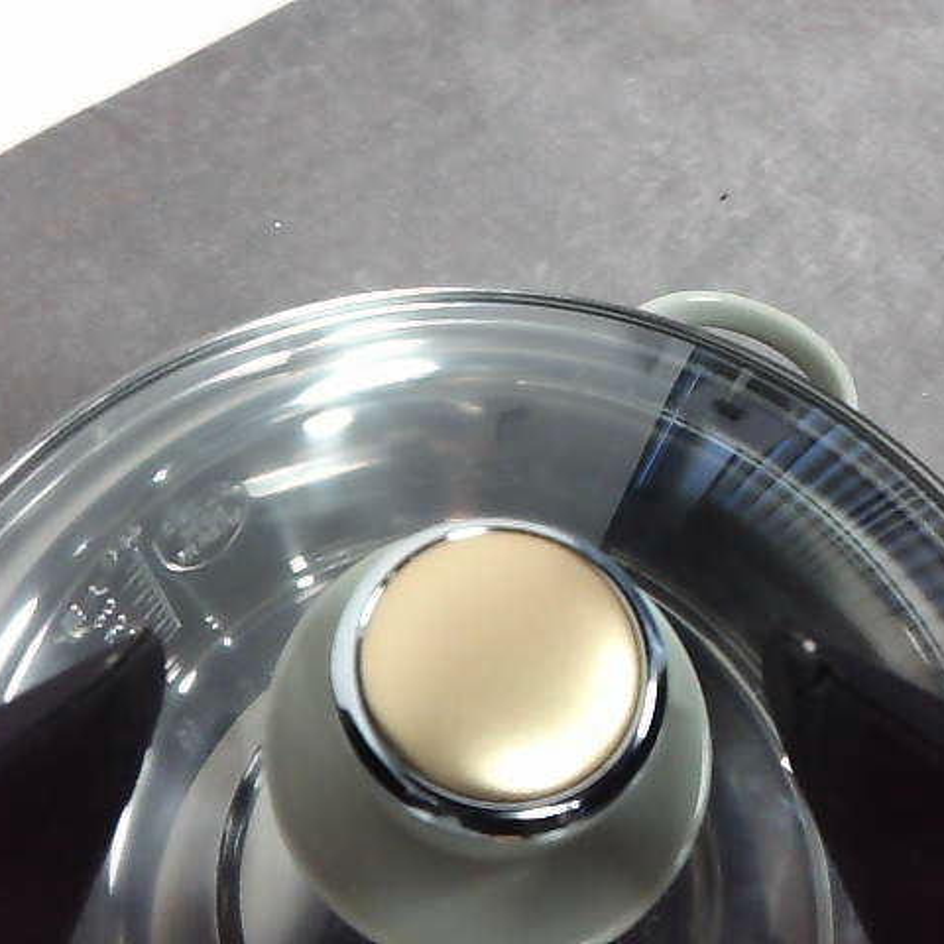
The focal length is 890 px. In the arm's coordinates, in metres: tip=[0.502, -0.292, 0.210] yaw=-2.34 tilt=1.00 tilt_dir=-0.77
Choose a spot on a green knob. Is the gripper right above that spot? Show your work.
Green knob: pixel (490, 734)
Spot straight below the gripper: (464, 653)
Error right in the picture ≈ 0.004 m
Error up in the picture ≈ -0.014 m
Picture right, in the arm's axes = (cos(yaw), sin(yaw)) = (cos(-2.34), sin(-2.34)) = (-0.696, -0.718)
Picture up, in the arm's axes = (-sin(yaw), cos(yaw)) = (0.718, -0.696)
Move = error right × picture right + error up × picture up = 0.004 × (-0.696, -0.718) + (-0.014) × (0.718, -0.696) = (-0.013, 0.007) m
Goal = tip + move = (0.502, -0.292) + (-0.013, 0.007) = (0.489, -0.285) m
Length of the move = √((-0.013)² + 0.007²) = 0.015 m
Lined up (within 0.02 m)? 0.015 < 0.02, so yes
